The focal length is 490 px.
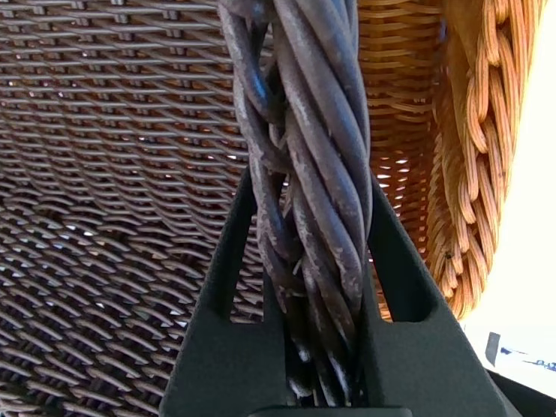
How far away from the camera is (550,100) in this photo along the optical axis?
25.0 centimetres

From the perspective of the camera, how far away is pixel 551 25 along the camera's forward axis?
23.3 centimetres

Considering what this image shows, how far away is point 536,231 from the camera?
29.0 centimetres

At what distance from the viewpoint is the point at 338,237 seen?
83 millimetres

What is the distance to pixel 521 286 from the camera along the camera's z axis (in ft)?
1.02

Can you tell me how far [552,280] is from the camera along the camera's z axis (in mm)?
303

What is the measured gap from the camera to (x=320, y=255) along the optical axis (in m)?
0.09

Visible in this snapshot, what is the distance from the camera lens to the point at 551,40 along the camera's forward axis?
236 mm

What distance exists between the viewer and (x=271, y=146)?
8.3cm
